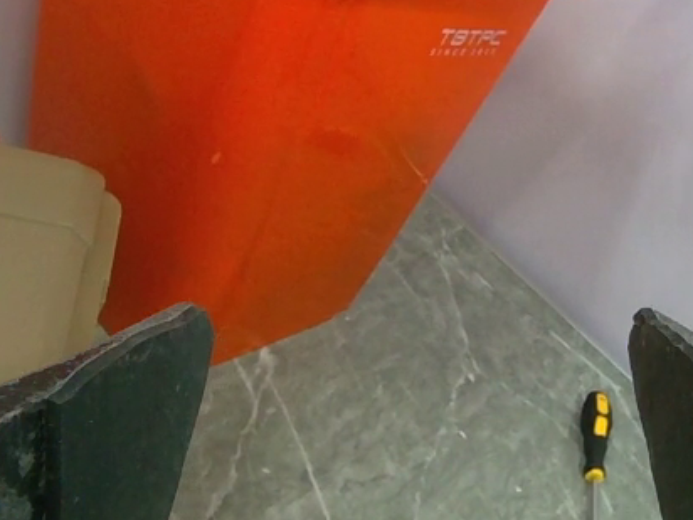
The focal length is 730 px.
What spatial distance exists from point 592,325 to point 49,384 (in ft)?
2.79

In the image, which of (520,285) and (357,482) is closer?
(357,482)

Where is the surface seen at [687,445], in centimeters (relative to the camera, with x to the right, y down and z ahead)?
(5.3, 2.9, 10.8)

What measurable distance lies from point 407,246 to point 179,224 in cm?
38.6

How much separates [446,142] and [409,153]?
4.4 centimetres

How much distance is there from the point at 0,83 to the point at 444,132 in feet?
1.19

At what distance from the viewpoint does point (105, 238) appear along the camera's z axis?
393 millimetres

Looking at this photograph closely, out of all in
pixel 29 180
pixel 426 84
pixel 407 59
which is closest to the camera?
pixel 29 180

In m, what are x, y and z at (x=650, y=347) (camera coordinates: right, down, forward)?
(0.056, 0.016, 0.128)

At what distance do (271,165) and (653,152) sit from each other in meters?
0.51

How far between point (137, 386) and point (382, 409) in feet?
1.74

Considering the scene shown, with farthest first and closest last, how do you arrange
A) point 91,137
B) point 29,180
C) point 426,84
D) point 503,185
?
point 503,185 > point 91,137 > point 426,84 > point 29,180

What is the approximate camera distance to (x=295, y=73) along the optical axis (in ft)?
1.31

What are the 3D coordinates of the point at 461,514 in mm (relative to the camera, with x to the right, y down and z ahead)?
(94, 205, 584)

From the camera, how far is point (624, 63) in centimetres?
77.1

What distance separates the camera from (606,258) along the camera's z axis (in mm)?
844

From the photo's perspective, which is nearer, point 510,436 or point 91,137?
point 91,137

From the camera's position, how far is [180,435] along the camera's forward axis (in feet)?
0.46

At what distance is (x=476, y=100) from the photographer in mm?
549

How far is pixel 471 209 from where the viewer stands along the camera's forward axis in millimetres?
962

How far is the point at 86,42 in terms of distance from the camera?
512mm

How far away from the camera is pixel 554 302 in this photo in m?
0.91

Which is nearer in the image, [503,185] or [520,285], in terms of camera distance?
[520,285]
